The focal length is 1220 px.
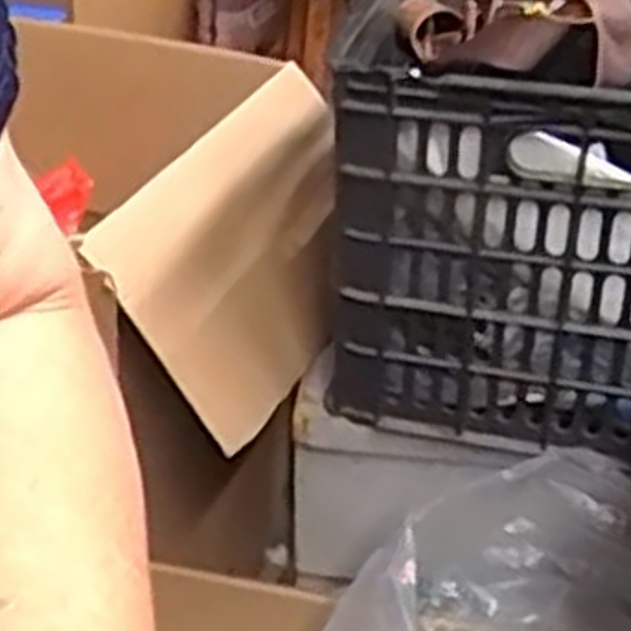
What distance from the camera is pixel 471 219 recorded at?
806mm

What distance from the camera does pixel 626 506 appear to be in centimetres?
80.8

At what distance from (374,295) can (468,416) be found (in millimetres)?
116

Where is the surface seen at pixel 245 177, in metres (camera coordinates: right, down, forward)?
(-0.060, -0.118, 1.035)

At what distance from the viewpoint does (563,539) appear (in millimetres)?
833

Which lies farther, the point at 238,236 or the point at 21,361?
the point at 238,236

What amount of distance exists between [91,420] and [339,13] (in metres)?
1.433

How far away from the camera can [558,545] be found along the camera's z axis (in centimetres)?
83.5

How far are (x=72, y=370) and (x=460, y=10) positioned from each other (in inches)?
24.21

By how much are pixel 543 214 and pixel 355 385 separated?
196 mm

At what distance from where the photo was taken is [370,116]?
2.516 feet

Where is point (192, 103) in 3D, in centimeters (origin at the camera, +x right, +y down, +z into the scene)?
(-11.5, -19.8, 113.3)

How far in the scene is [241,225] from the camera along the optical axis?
999mm

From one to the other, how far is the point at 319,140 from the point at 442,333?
28.4cm

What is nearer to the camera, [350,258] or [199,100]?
[350,258]

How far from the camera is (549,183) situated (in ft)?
2.501

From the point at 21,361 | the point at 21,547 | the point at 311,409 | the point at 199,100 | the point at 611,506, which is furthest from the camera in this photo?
the point at 199,100

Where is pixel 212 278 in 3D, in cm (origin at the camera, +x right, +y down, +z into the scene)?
(-8.4, -3.0, 98.3)

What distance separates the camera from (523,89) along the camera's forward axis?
0.730 m

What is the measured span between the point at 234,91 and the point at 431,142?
380mm

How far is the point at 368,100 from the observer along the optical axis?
2.499 feet

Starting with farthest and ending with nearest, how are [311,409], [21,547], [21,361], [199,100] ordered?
[199,100] → [311,409] → [21,361] → [21,547]

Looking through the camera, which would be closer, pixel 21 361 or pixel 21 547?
pixel 21 547
